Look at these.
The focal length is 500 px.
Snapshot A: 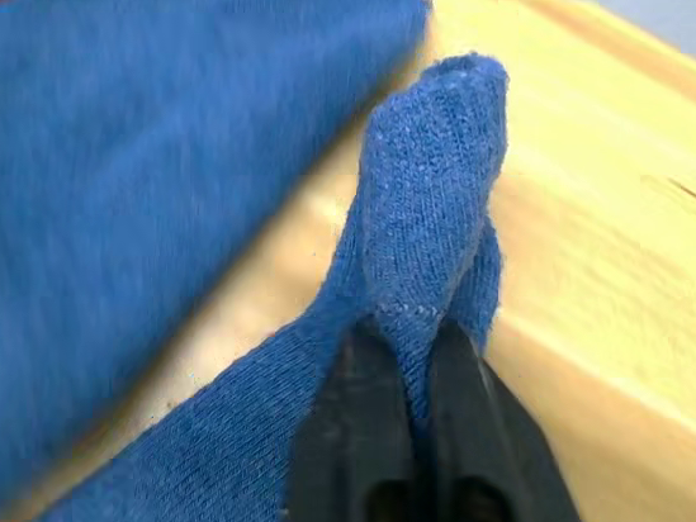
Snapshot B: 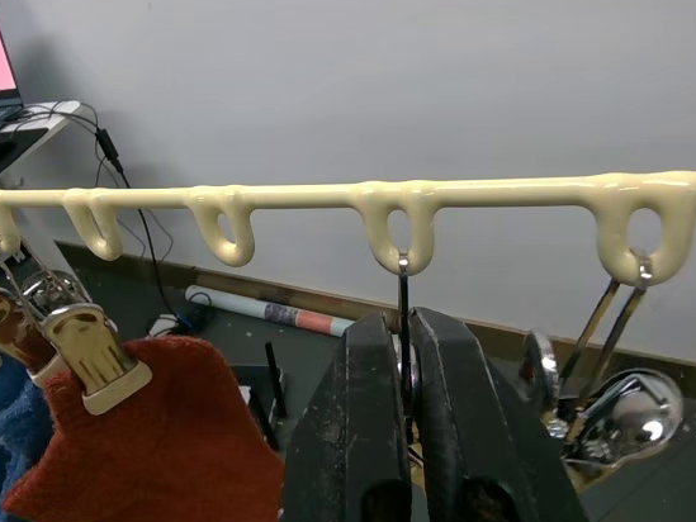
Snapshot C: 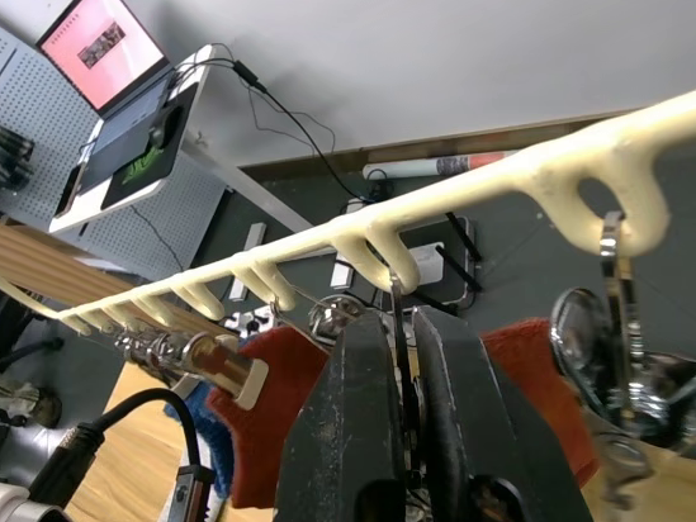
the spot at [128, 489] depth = 56.1cm
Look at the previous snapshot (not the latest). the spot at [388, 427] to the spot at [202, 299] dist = 131.0cm
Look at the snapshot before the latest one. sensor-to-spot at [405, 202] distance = 9.9cm
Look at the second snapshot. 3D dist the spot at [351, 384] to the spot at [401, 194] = 4.3cm
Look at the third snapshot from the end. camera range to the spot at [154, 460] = 8.6cm
